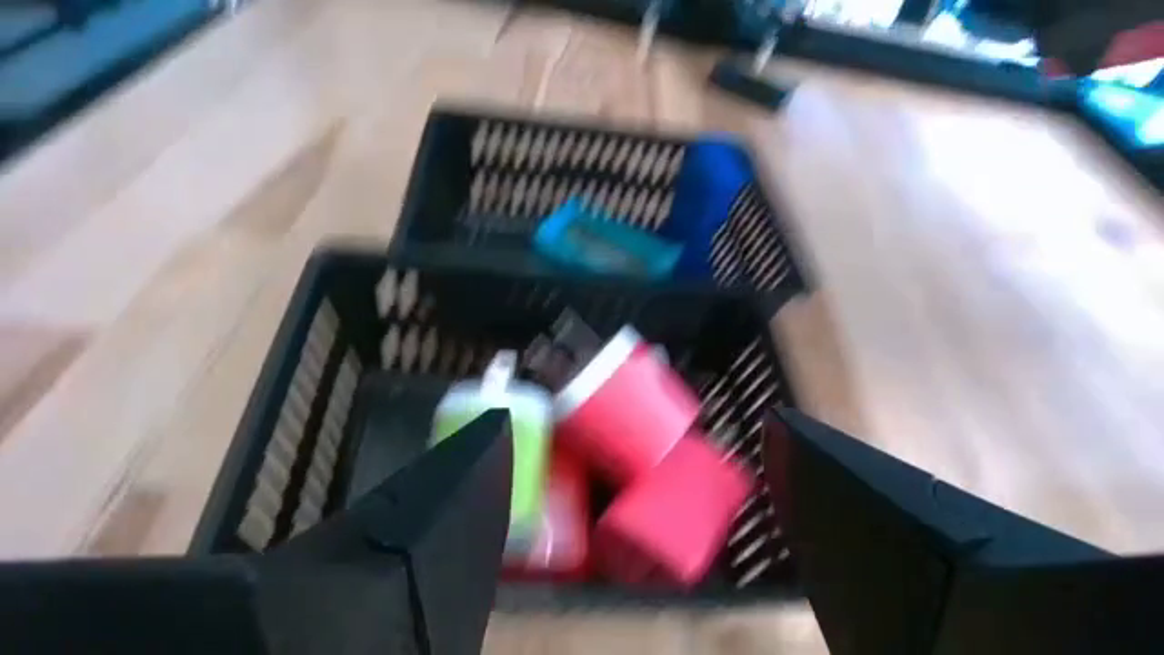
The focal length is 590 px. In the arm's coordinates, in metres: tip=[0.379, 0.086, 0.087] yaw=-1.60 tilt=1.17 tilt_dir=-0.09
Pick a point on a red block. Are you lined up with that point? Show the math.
Red block: pixel (661, 534)
Where the gripper would land if lowered straight down: (588, 623)
Error right in the picture ~ 0.014 m
Error up in the picture ~ 0.009 m
Picture right, in the arm's axes = (cos(yaw), sin(yaw)) = (cos(-1.60), sin(-1.60)) = (-0.029, -1.000)
Picture up, in the arm's axes = (-sin(yaw), cos(yaw)) = (1.000, -0.029)
Move = error right * picture right + error up * picture up = 0.014 * (-0.029, -1.000) + 0.009 * (1.000, -0.029) = (0.009, -0.014) m
New position = tip + move = (0.379, 0.086) + (0.009, -0.014) = (0.388, 0.072) m
Length of the move = sqrt(0.009**2 + (-0.014)**2) = 0.017 m
Lined up (within 0.02 m)? 0.017 < 0.02, so yes
